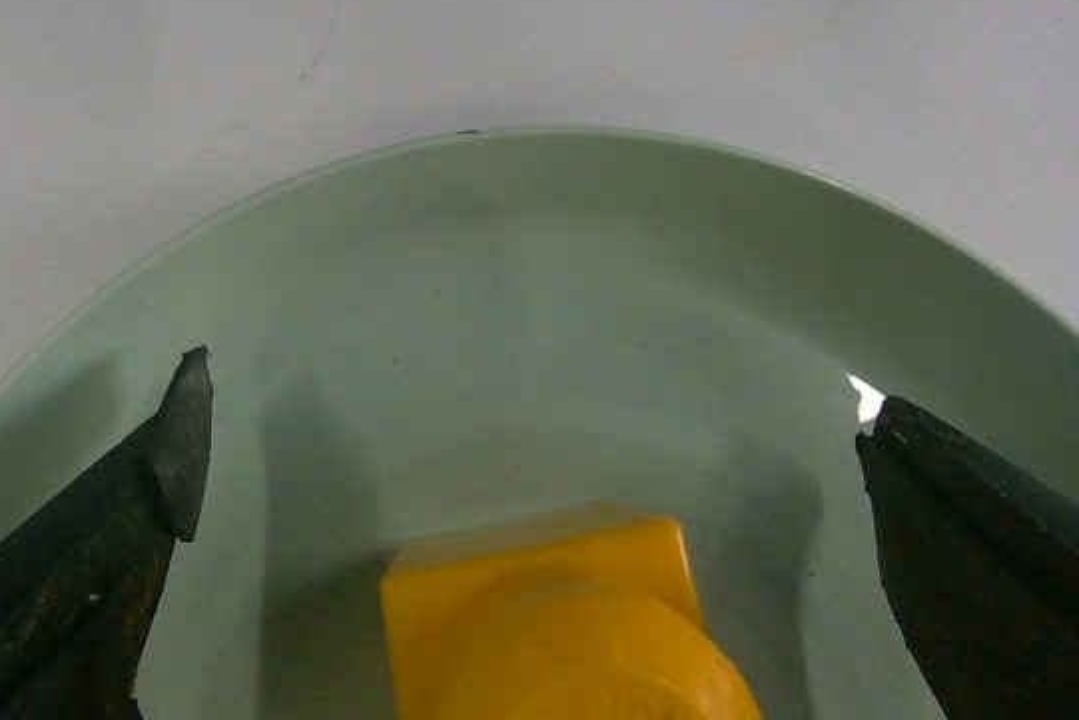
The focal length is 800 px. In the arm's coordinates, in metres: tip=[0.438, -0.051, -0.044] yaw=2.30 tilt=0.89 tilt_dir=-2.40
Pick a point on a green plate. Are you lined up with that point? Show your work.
Green plate: pixel (501, 264)
Spot straight below the gripper: (519, 455)
Gap right in the image ≈ -0.002 m
Gap up in the image ≈ 0.027 m
Image right, in the arm's axes = (cos(yaw), sin(yaw)) = (cos(2.30), sin(2.30)) = (-0.666, 0.746)
Image up, in the arm's axes = (-sin(yaw), cos(yaw)) = (-0.746, -0.666)
Move = gap right × image right + gap up × image up = -0.002 × (-0.666, 0.746) + 0.027 × (-0.746, -0.666) = (-0.019, -0.019) m
Goal = tip + move = (0.438, -0.051) + (-0.019, -0.019) = (0.419, -0.070) m
Distance to move = √((-0.019)² + (-0.019)²) = 0.027 m
Lined up (within 0.02 m)? 0.027 ≥ 0.02, so no
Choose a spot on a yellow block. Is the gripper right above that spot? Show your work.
Yellow block: pixel (551, 623)
Spot straight below the gripper: (519, 455)
Gap right in the image ≈ 0.000 m
Gap up in the image ≈ -0.019 m
Image right, in the arm's axes = (cos(yaw), sin(yaw)) = (cos(2.30), sin(2.30)) = (-0.666, 0.746)
Image up, in the arm's axes = (-sin(yaw), cos(yaw)) = (-0.746, -0.666)
Move = gap right × image right + gap up × image up = 0.000 × (-0.666, 0.746) + (-0.019) × (-0.746, -0.666) = (0.014, 0.013) m
Goal = tip + move = (0.438, -0.051) + (0.014, 0.013) = (0.452, -0.038) m
Distance to move = √(0.014² + 0.013²) = 0.019 m
Lined up (within 0.02 m)? 0.019 < 0.02, so yes
